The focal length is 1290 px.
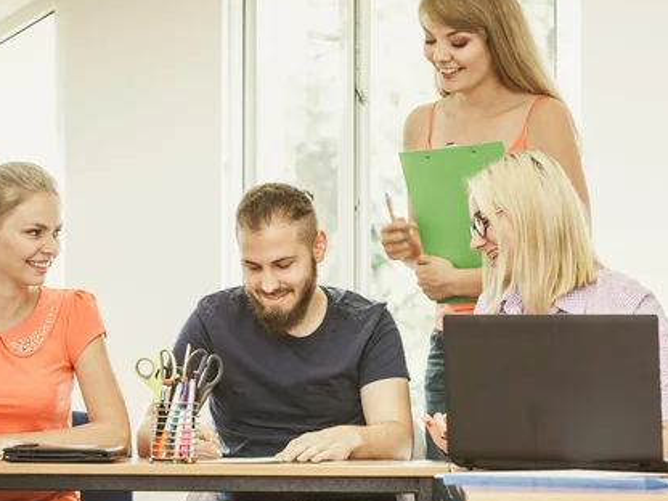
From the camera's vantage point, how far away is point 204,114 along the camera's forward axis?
182 inches

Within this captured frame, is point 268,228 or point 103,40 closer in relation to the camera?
point 268,228

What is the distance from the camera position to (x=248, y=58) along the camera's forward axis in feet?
16.0

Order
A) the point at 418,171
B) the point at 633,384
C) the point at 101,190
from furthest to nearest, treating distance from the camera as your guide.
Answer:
1. the point at 101,190
2. the point at 418,171
3. the point at 633,384

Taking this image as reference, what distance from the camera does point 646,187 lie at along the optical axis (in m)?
4.66

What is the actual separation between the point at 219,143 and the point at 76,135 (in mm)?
519

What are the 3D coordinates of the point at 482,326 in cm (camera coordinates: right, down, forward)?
(25, 13, 221)

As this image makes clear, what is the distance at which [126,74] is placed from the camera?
4630 mm

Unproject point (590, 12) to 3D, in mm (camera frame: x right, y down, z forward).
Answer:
(929, -865, 4688)

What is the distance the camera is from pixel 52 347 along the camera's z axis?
3043 millimetres

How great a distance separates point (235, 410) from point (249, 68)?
6.95 feet

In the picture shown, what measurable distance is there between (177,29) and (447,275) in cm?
200

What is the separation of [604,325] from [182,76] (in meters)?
2.75

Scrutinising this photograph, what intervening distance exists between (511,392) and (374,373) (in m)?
0.89

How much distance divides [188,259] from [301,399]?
1628 millimetres

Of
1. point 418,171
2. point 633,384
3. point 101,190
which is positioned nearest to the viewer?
point 633,384

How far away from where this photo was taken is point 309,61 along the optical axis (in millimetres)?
4914

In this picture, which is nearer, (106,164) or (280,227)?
(280,227)

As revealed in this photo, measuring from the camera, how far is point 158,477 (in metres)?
2.37

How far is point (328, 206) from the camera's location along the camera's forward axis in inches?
192

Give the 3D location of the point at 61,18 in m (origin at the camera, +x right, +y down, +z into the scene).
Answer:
(-1.02, -0.87, 4.83)

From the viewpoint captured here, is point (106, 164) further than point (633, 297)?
Yes

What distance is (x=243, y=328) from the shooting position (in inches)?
122
